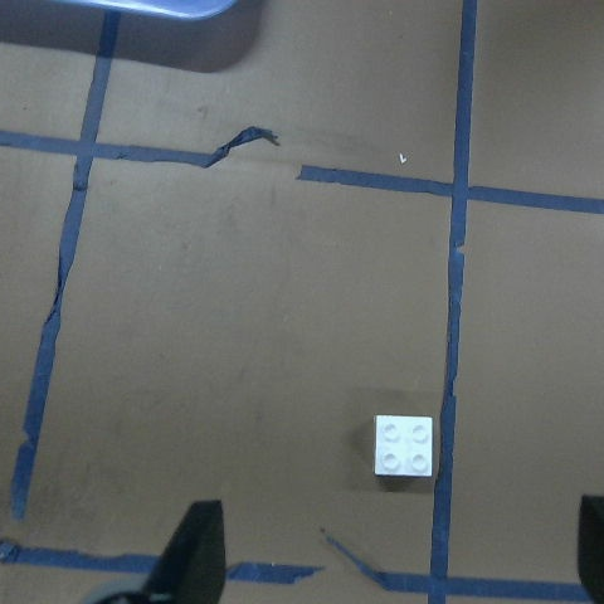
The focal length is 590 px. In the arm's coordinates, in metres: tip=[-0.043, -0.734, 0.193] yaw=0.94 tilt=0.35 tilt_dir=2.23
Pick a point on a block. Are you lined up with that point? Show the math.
Block: at (404, 437)
Where the gripper would land: (347, 474)
Error right in the image ~ 0.030 m
Error up in the image ~ 0.020 m
Image right, in the arm's axes = (cos(yaw), sin(yaw)) = (cos(0.94), sin(0.94)) = (0.590, 0.808)
Image up, in the arm's axes = (-sin(yaw), cos(yaw)) = (-0.808, 0.590)
Move = error right * image right + error up * image up = 0.030 * (0.590, 0.808) + 0.020 * (-0.808, 0.590) = (0.002, 0.036) m
Goal = tip + move = (-0.043, -0.734) + (0.002, 0.036) = (-0.041, -0.698) m
Distance to move = sqrt(0.002**2 + 0.036**2) = 0.036 m
Lined up (within 0.02 m)? 0.036 >= 0.02, so no
